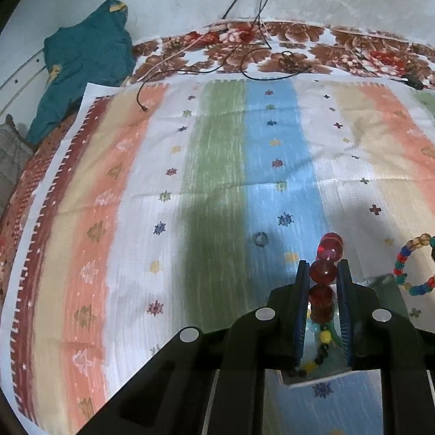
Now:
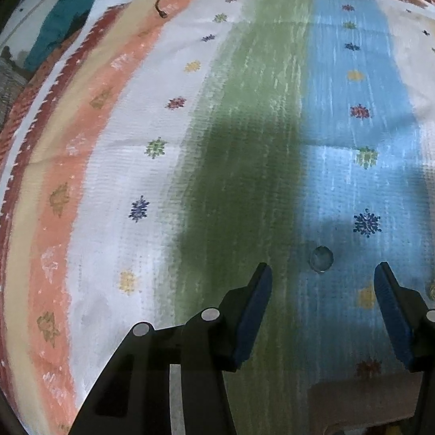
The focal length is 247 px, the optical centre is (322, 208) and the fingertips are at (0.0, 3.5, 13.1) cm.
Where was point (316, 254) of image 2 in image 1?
[258, 237]
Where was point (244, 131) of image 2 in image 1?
[213, 184]
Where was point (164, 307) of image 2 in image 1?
[178, 277]
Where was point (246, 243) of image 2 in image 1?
[221, 238]
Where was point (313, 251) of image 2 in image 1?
[256, 236]
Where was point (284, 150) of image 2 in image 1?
[236, 190]
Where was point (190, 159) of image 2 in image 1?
[186, 200]
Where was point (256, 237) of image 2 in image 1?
[226, 234]
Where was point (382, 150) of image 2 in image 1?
[290, 181]
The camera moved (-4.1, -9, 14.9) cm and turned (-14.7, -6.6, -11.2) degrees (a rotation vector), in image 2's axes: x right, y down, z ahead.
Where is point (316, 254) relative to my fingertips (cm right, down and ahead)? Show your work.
Same point in image 1: (258, 237)
Lens distortion: small
With the camera's turn undone = (258, 237) rotated by (14.7, 6.6, 11.2) degrees = (289, 164)
Parallax in y = 164 − 254 = -90 px
Pixels from centre = 164 − 208 = -44 px
Depth = (focal length × move down − pixels from centre × move ahead) ÷ parallax = (247 × (-9) − (-44) × 14.9) ÷ (-90) = (-2223 − (-655.6)) ÷ (-90) = -1567.4 ÷ (-90) = 17.4 cm
Right of the camera = (x − centre x) × depth ÷ focal length = (316 − 322) × 17.4 ÷ 247 = -0.4 cm
Down from the camera = (y − centre y) × depth ÷ focal length = (254 − 208) × 17.4 ÷ 247 = 3.2 cm
Offset = (right, down, depth) − fingertips = (-0.4, 3.2, 17.4) − (0.0, 3.5, 13.1) = (-0.4, -0.3, 4.3) cm
Between the fingers? no
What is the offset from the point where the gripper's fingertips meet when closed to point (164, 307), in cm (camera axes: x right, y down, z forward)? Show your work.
Same point in image 1: (178, 277)
Lens distortion: too large to triangulate
Estimated depth ≈ 13.9 cm
Right of the camera ≈ -11.3 cm
Down from the camera ≈ 7.0 cm
Offset = (right, down, depth) − fingertips = (-11.3, 7.0, 13.9) − (0.0, 3.5, 13.1) = (-11.3, 3.5, 0.8) cm
Between the fingers? no
